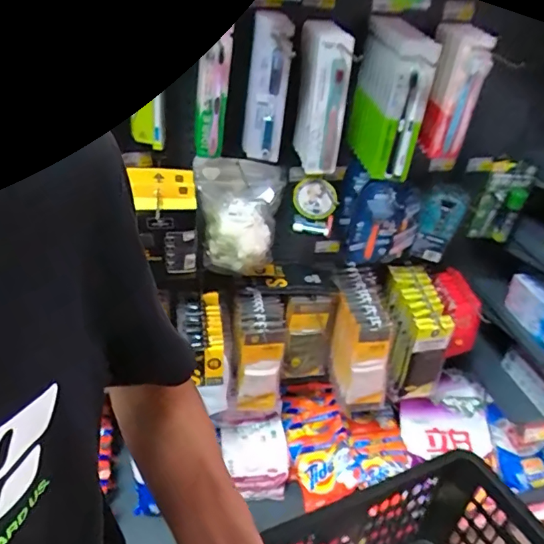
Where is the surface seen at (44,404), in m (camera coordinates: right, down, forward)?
(-0.110, 0.064, 0.235)

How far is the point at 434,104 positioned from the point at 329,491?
0.98 metres

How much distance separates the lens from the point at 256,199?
38.23 inches

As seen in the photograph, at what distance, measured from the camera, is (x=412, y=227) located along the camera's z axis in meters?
1.19

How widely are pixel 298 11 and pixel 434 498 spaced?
918 millimetres

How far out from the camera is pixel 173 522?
0.36m

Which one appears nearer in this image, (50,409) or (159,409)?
(50,409)

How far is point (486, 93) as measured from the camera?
111.7cm

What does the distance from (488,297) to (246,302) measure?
0.70 m

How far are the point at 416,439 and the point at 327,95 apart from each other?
99.2 cm

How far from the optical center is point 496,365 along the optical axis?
4.514 ft

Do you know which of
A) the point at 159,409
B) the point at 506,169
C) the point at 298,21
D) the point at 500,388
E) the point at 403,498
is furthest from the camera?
the point at 500,388

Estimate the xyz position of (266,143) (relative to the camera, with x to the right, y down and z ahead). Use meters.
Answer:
(-0.010, -0.246, 0.929)

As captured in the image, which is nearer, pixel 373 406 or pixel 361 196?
pixel 361 196

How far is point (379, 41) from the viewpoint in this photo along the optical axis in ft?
2.91

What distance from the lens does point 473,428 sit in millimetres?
1378

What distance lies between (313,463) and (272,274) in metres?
0.56

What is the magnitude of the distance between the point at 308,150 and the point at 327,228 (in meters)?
0.18

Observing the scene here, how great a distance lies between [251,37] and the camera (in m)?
0.88

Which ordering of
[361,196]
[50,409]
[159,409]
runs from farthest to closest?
[361,196]
[159,409]
[50,409]

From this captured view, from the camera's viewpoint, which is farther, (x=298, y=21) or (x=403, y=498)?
(x=298, y=21)

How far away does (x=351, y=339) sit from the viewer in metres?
1.15

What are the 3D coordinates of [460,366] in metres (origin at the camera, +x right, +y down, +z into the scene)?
(0.566, 0.283, 1.455)
